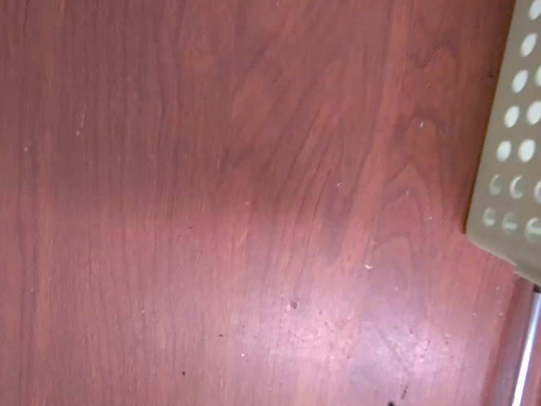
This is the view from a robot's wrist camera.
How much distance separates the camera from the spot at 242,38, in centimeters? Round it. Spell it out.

Seventeen centimetres

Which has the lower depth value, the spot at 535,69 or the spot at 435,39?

The spot at 535,69

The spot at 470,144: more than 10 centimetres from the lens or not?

Yes

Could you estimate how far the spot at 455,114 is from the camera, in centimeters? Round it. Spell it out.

Eighteen centimetres

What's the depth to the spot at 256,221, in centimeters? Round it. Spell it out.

Eighteen centimetres

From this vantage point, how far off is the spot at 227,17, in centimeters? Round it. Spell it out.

Seventeen centimetres

